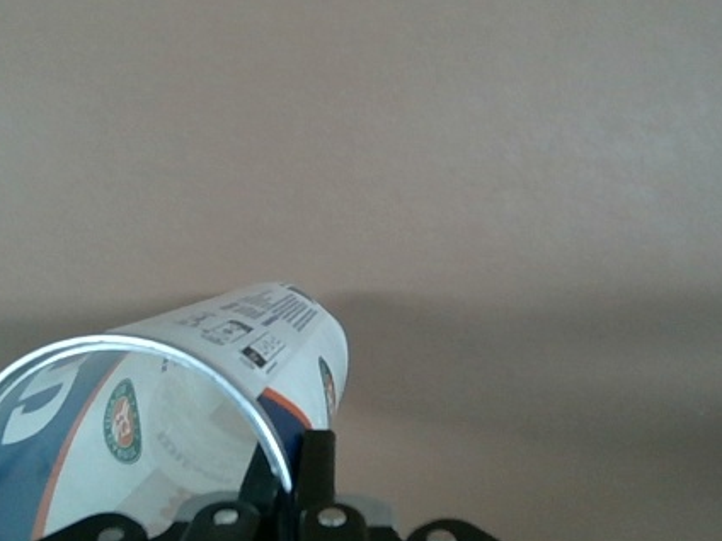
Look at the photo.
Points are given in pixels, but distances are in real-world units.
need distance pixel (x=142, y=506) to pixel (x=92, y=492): Around 1.6 cm, point to point.
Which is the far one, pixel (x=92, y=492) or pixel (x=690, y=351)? pixel (x=690, y=351)
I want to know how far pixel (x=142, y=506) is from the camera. Pixel (x=142, y=506) sits about 20.0 cm away.
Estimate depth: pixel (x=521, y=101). The depth is 40.9 cm.
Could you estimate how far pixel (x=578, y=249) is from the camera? That's 41.7 cm.
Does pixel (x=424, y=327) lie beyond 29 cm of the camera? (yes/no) yes
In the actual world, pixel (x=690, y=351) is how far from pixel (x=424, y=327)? The distance is about 17.2 cm.
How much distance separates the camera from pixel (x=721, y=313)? I'd estimate 42.9 cm.
